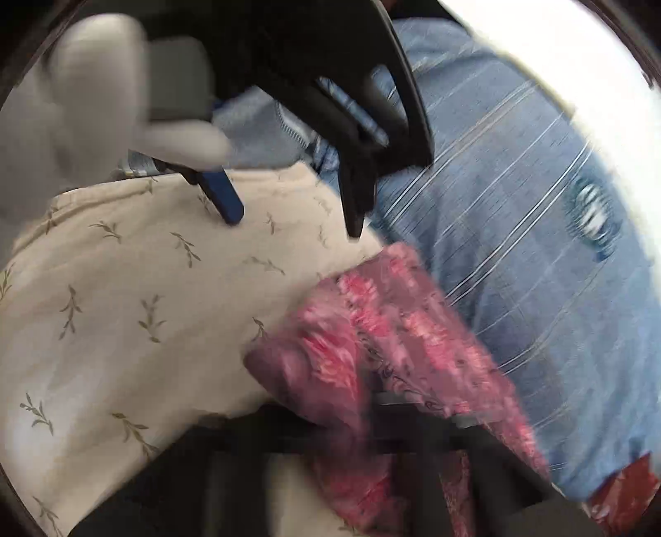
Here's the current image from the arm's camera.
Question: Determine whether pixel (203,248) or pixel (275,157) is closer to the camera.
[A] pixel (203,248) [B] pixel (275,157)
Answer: [A]

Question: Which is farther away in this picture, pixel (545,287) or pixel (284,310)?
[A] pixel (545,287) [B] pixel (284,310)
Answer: [A]

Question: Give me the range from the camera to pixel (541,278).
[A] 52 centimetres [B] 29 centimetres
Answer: [B]

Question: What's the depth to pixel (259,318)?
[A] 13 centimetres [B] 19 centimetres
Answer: [A]

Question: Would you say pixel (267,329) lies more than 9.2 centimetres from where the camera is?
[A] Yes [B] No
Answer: [A]

